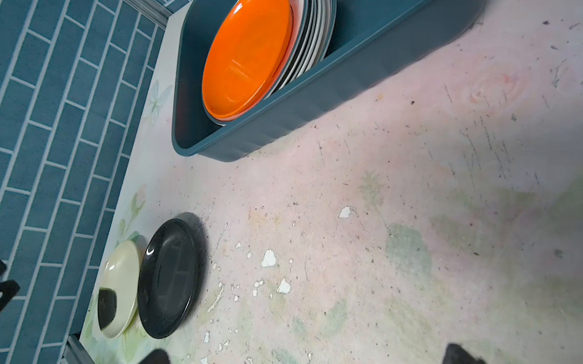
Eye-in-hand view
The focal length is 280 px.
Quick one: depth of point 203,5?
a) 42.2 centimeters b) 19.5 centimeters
a
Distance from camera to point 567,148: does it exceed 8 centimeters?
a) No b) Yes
b
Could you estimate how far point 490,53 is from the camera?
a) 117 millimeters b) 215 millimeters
b
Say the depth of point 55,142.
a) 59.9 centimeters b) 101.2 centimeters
a
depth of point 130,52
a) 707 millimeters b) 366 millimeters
a
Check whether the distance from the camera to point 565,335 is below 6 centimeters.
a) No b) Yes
a
